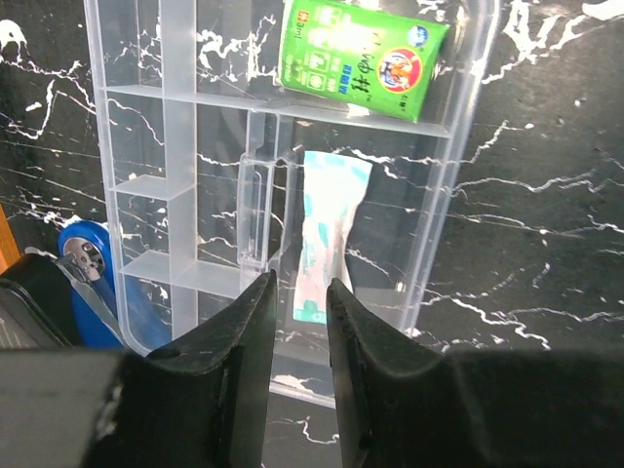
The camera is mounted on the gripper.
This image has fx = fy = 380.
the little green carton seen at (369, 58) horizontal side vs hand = right
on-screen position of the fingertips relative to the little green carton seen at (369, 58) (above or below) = below
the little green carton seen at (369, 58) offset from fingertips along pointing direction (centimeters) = 5.5
